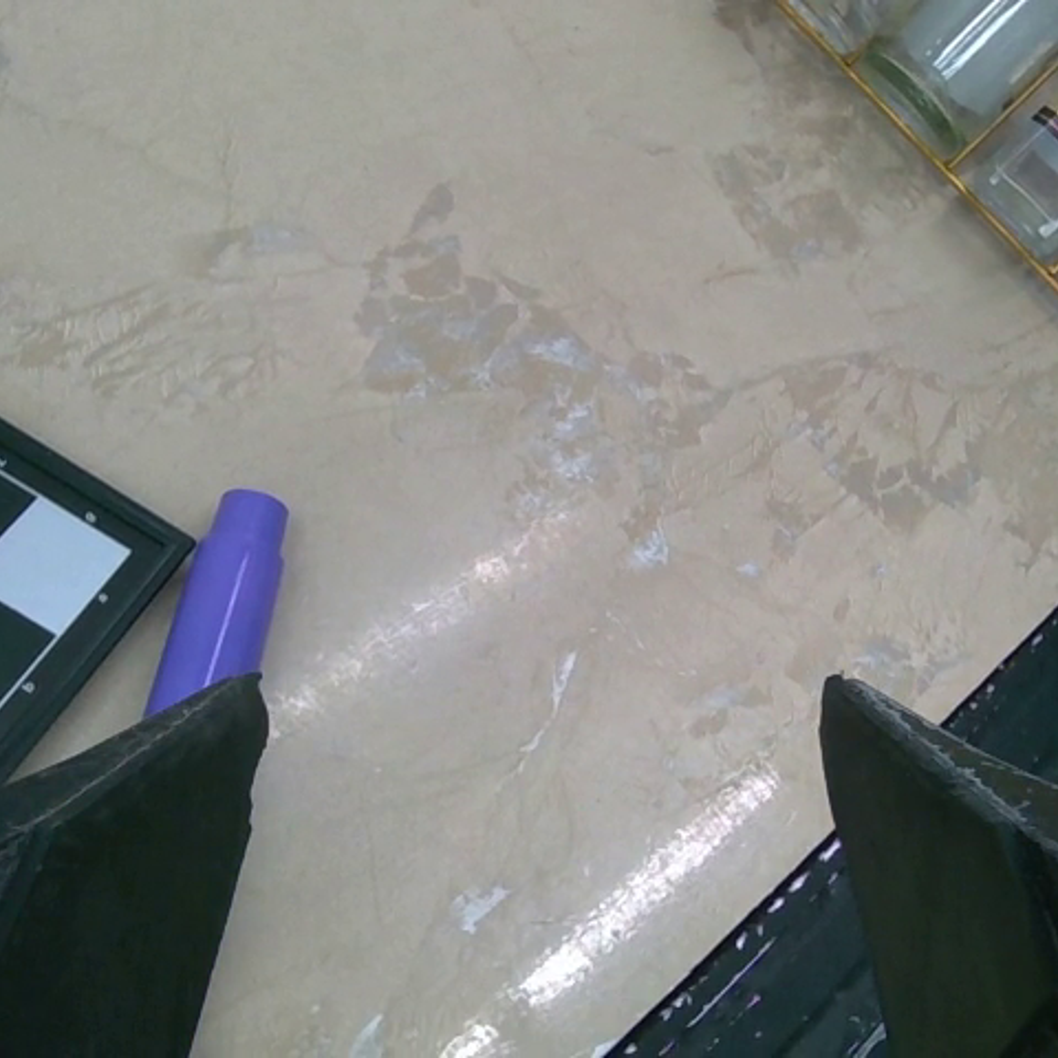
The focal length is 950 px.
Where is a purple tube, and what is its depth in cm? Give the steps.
Position in the image: (223, 611)
Edge pixels: (182, 597), (268, 623)
Apparent size = sqrt((268 - 182)^2 + (623 - 597)^2) = 90 px
True size ≈ 2.9 cm
Depth = focal length * true size / apparent size = 950 * 2.9 / 90 = 30.6 cm
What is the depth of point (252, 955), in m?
0.311
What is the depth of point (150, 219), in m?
0.390
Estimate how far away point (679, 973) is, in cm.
35.4
